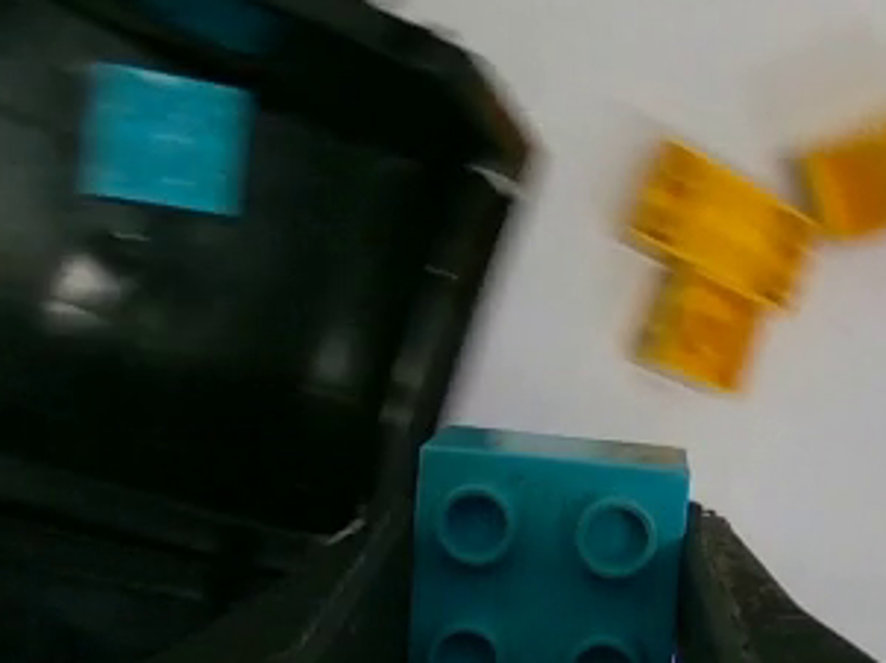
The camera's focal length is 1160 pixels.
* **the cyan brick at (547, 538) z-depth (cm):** 13.5
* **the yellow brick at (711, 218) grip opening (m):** 0.034
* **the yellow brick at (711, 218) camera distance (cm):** 35.3
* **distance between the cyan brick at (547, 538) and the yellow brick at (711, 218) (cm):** 23.4
